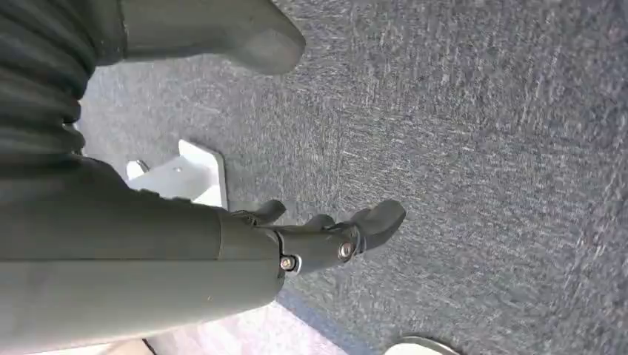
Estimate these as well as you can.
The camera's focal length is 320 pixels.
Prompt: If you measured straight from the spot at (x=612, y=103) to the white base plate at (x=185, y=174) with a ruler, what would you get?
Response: Looks like 111.8 centimeters.

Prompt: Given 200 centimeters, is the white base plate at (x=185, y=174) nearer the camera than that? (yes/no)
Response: Yes.

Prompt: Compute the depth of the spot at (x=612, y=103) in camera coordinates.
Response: Maybe 43.7 centimeters.

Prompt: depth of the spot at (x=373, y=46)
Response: Somewhere near 62.7 centimeters.

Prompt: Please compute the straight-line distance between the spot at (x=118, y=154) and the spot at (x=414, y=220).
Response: Close to 177.2 centimeters.

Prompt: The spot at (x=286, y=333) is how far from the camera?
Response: 126.5 centimeters, roughly.

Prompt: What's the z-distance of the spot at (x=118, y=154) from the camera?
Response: Depth: 183.2 centimeters.

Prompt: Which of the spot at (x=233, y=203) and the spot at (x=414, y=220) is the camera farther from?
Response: My answer is the spot at (x=233, y=203).

